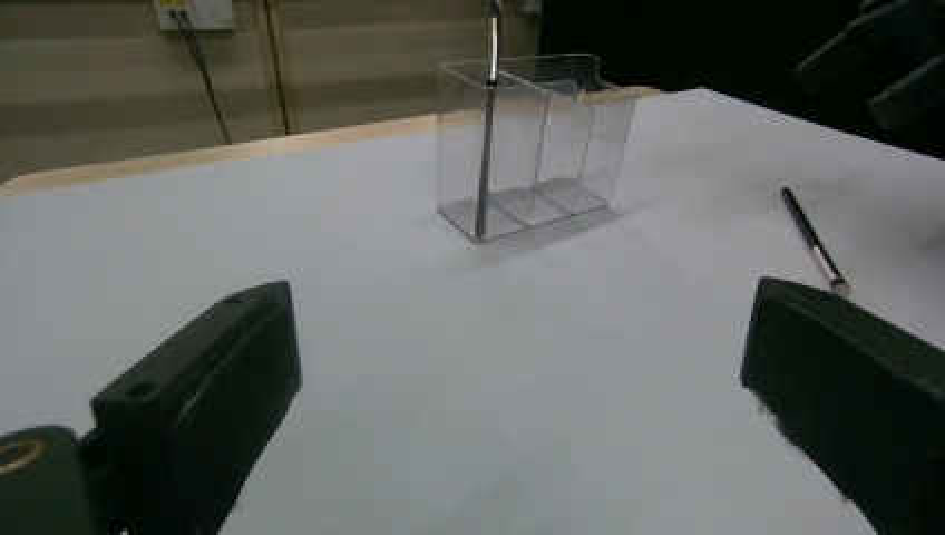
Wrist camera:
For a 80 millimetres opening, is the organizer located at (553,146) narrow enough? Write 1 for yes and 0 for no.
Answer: 0
